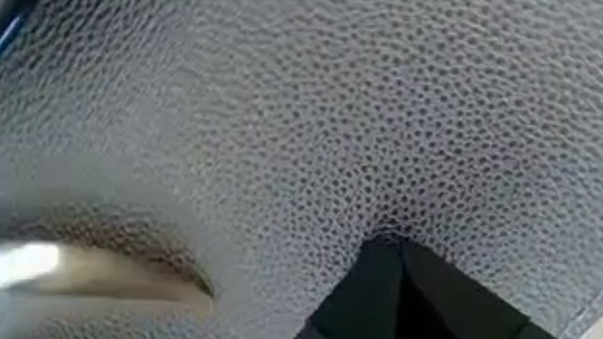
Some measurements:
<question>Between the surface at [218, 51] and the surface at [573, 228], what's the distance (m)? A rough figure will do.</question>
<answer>I get 0.06 m.</answer>
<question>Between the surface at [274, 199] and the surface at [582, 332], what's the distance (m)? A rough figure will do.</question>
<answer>I get 0.05 m.</answer>
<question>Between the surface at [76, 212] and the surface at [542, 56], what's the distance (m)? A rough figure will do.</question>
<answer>I get 0.08 m.</answer>
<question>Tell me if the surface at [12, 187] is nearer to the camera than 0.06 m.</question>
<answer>no</answer>
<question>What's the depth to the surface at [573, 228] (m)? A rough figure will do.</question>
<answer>Depth: 0.10 m.</answer>
